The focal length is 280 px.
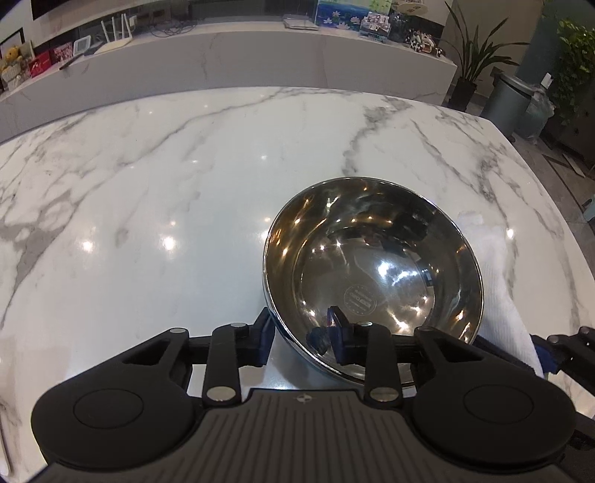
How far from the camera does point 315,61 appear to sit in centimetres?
109.4

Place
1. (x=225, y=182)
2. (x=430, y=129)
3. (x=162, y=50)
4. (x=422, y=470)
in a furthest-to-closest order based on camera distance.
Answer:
(x=162, y=50) > (x=430, y=129) > (x=225, y=182) > (x=422, y=470)

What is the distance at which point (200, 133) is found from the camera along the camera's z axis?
0.971ft

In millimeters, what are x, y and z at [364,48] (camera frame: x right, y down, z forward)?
(292, -947, 1047)

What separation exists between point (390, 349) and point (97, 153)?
373mm

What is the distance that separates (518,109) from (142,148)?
5.944ft

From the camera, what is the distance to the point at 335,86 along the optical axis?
48.13 inches

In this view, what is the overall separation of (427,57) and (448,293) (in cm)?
147.2

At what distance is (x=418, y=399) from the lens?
55 millimetres

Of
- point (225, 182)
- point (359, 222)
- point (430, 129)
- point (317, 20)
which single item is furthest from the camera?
point (317, 20)

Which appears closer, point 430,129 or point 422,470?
point 422,470

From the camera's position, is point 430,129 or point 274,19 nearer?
point 430,129

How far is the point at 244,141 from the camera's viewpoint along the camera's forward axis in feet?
0.962

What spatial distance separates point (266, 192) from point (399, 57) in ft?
4.367

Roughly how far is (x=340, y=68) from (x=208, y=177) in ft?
4.002

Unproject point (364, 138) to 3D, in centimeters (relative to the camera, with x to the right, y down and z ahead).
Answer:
(7.8, -13.7, 32.5)

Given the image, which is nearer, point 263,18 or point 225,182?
point 225,182

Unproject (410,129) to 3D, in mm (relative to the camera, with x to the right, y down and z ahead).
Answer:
(158, -174, 361)

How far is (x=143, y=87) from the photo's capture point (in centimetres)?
101.9

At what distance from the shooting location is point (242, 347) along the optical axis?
9.3 centimetres

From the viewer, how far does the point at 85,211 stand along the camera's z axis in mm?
217

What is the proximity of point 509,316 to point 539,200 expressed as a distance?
1.189 feet

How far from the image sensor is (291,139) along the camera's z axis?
0.304 metres
